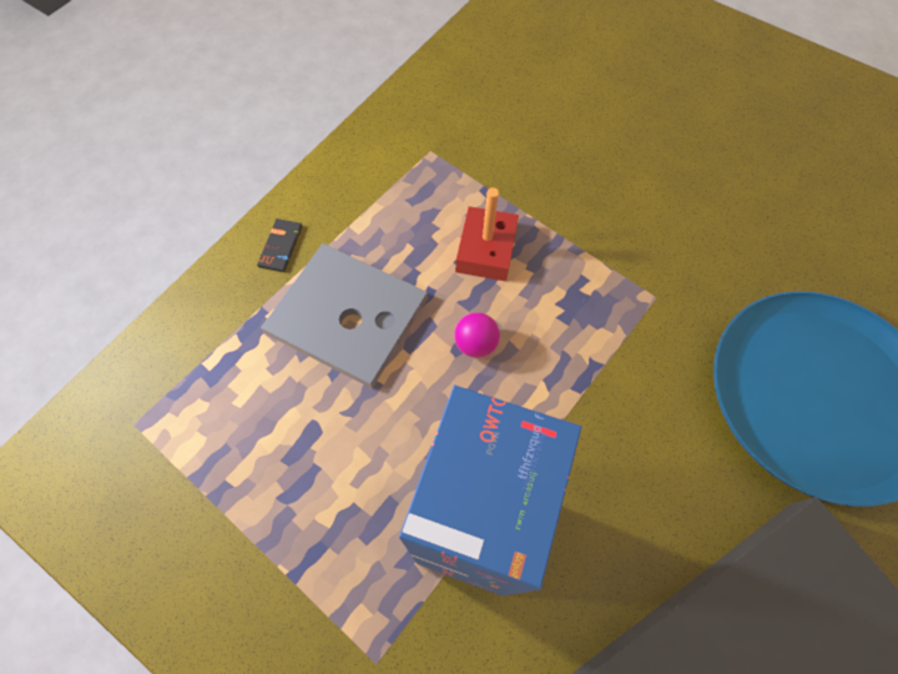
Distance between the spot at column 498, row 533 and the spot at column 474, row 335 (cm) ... 23.4
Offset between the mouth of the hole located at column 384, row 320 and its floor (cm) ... 0.6
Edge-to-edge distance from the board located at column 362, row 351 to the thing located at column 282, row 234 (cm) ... 2.0
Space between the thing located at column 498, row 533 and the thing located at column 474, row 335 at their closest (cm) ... 9.2
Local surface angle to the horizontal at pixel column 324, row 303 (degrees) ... 0
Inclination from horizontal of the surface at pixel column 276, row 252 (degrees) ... 0
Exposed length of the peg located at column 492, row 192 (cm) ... 6.4
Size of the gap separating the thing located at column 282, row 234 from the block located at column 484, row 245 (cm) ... 15.9
